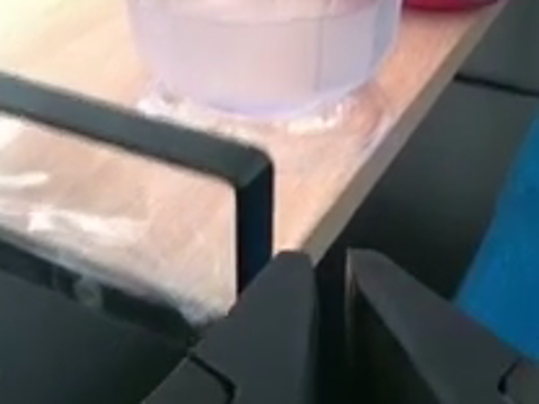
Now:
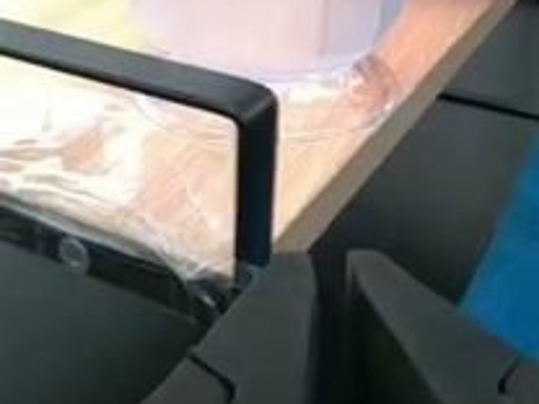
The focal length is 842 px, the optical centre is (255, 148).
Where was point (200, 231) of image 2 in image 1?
[205, 270]
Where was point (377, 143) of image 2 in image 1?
[372, 168]
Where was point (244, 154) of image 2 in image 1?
[242, 217]
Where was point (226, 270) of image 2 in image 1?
[230, 314]
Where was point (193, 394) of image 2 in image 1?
on the gripper
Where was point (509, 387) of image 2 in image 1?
on the gripper
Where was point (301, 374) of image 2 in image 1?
on the gripper
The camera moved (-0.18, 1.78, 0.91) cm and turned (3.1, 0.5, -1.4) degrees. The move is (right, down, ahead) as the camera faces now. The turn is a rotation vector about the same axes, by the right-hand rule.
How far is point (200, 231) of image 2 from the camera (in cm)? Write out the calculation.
Same point in image 1: (205, 270)
Lens distortion: small
With the camera's turn undone = (205, 270) rotated by (-3.1, -0.5, 1.4) degrees = (194, 316)
Parallax in y = 316 − 231 = 85 px
Pixels from centre = 316 − 148 = 168 px
Depth = (focal length × move down − pixels from centre × move ahead) ÷ parallax = (842 × 1.78 − 168 × 0.91) ÷ 85 = (1498.76 − 152.88) ÷ 85 = 1345.88 ÷ 85 = 15.8 cm
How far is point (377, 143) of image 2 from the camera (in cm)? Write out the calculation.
Same point in image 1: (372, 168)
Lens distortion: small
With the camera's turn undone = (372, 168) rotated by (-3.1, -0.5, 1.4) degrees = (364, 216)
Parallax in y = 216 − 143 = 73 px
Pixels from centre = 216 − 148 = 68 px
Depth = (focal length × move down − pixels from centre × move ahead) ÷ parallax = (842 × 1.78 − 68 × 0.91) ÷ 73 = (1498.76 − 61.88) ÷ 73 = 1436.88 ÷ 73 = 19.7 cm
